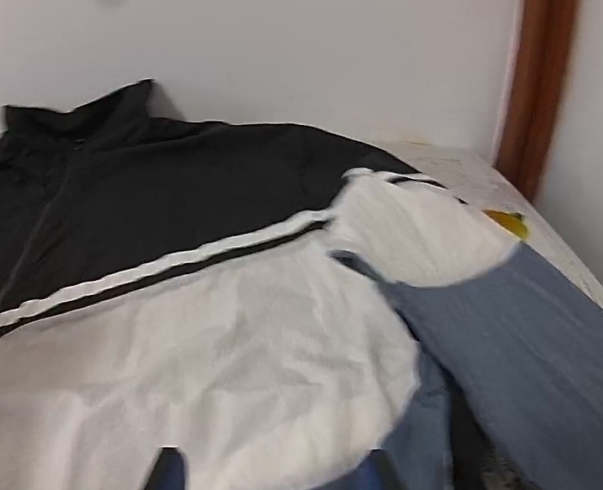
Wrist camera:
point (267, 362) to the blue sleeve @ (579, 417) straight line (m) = 0.189
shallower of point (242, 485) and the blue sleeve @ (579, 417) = point (242, 485)
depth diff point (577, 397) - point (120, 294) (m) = -0.054
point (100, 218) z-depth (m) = 0.365
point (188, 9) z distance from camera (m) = 0.440
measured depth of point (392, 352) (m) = 0.236
